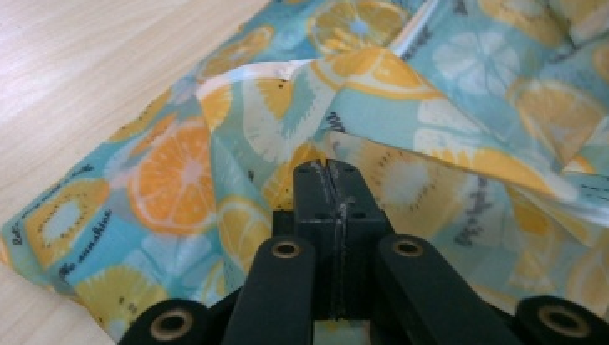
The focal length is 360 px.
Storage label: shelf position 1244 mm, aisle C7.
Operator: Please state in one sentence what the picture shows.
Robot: A black gripper is positioned over a crumpled blue fabric-like sheet printed with fruit slices, which lies on a light wood-grain surface.
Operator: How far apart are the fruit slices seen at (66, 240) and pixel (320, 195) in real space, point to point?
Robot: Around 11.2 cm.
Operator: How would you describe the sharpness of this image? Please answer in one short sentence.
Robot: The image is somewhat soft and slightly blurred.
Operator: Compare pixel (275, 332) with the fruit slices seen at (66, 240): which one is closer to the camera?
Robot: Pixel (275, 332).
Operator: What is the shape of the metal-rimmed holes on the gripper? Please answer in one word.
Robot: Round
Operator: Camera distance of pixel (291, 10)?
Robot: Around 19.7 cm.
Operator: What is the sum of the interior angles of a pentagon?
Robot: 540 degrees
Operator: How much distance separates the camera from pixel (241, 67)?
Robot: Around 16.1 cm.
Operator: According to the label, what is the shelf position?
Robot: 1244 mm
